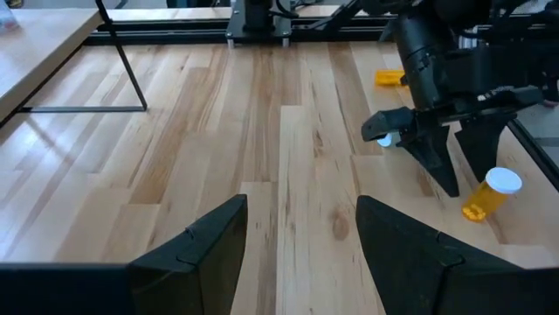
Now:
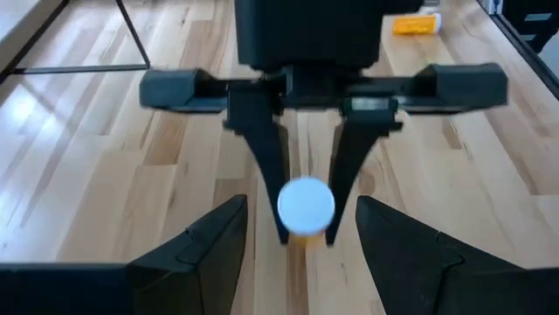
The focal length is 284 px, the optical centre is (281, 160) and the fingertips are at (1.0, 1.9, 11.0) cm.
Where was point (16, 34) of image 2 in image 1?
[26, 83]
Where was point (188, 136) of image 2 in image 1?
[173, 179]
